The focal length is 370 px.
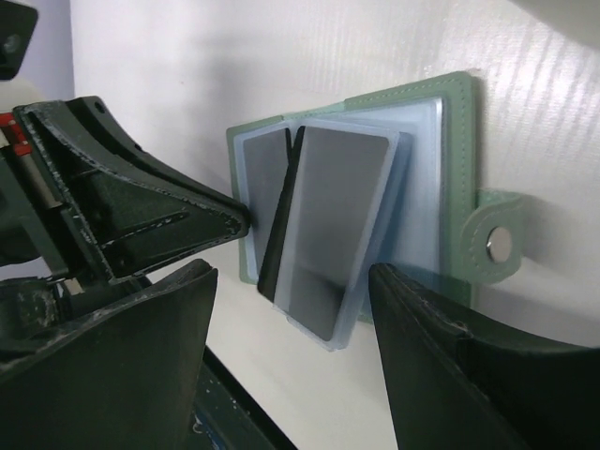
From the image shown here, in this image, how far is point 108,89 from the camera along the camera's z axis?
1.417 ft

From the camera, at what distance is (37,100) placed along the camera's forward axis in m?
0.21

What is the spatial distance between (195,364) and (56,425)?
66 millimetres

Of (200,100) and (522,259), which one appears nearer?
(522,259)

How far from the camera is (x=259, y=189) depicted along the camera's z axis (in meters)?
0.22

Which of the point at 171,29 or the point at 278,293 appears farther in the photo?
the point at 171,29

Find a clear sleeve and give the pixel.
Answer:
(370, 141)

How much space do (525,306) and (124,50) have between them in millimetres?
418

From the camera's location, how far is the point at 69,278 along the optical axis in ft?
0.63

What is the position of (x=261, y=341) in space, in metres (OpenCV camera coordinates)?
(-0.025, 0.082, 0.252)

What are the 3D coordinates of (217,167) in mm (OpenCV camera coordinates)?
(-58, -40, 268)

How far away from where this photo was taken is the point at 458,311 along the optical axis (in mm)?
90

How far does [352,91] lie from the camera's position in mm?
171

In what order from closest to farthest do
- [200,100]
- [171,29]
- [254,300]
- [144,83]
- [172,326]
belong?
[172,326], [254,300], [200,100], [171,29], [144,83]

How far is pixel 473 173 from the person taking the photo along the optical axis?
0.430 ft

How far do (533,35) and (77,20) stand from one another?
0.58m

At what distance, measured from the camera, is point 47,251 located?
187 mm

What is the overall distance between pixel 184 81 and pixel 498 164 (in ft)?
0.81
